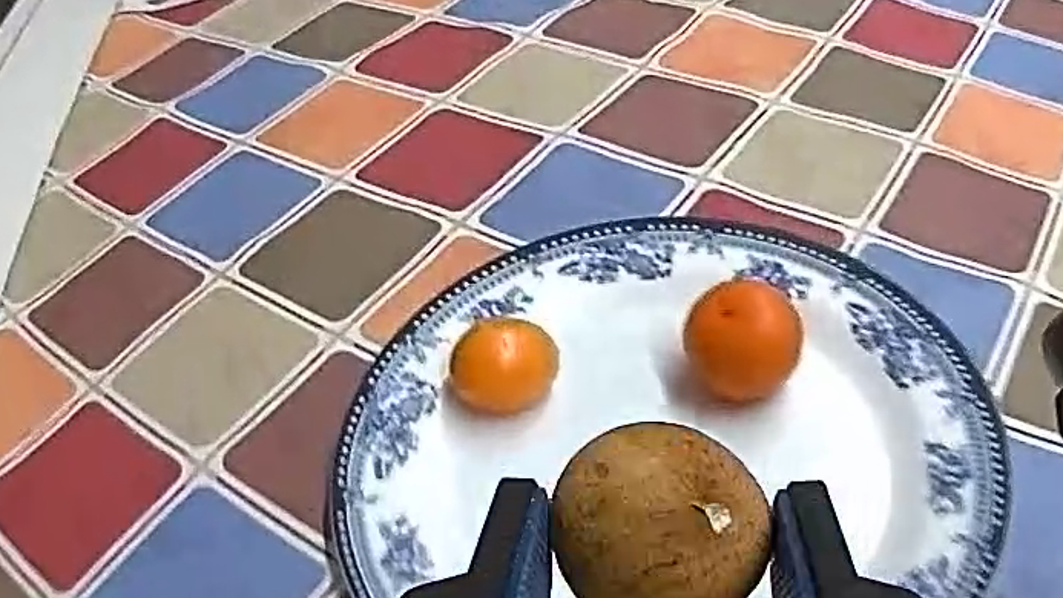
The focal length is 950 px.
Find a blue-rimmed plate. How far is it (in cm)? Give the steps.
Pixel: (887, 414)
Edges: (345, 425), (1001, 430)
Size in the image = sqrt((1001 - 345)^2 + (430 - 425)^2) = 656 px
Physical size: about 22.1 cm
Distance = focal length * physical size / size in the image = 950 * 22.1 / 656 = 32.0 cm
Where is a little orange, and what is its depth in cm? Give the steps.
Pixel: (743, 338)
Edges: (699, 381), (785, 296)
Size in the image = sqrt((785 - 699)^2 + (381 - 296)^2) = 121 px
Physical size: about 4.0 cm
Distance = focal length * physical size / size in the image = 950 * 4.0 / 121 = 31.4 cm
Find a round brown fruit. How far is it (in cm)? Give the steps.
Pixel: (657, 525)
Edges: (552, 525), (769, 525)
Size in the image = 769 - 552 = 217 px
Physical size: about 2.6 cm
Distance = focal length * physical size / size in the image = 950 * 2.6 / 217 = 11.4 cm
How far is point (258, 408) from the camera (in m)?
0.326
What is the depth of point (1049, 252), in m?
0.385
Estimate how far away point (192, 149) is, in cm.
45.5
